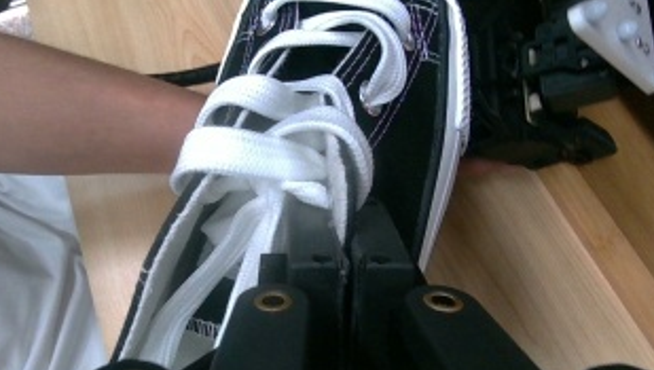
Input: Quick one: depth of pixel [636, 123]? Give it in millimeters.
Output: 343 millimeters
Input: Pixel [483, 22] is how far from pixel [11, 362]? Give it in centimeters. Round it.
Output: 37 centimeters
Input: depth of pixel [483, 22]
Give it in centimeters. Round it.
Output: 24 centimeters
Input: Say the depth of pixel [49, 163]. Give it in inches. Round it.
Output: 9 inches
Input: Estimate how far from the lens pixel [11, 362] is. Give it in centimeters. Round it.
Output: 30 centimeters
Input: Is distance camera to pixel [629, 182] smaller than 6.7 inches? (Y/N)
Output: N
